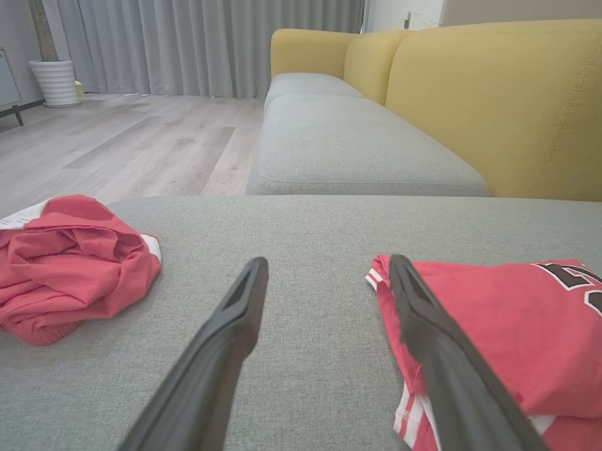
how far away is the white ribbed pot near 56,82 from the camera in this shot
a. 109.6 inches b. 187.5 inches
a.
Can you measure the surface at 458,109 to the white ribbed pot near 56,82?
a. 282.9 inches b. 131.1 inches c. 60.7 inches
b.
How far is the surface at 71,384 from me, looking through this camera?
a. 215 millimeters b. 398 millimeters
a.
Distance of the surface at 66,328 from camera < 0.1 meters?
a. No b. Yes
a.
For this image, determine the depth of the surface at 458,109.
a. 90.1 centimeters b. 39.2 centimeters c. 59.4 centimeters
a.
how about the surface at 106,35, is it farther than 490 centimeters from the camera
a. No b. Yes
a.
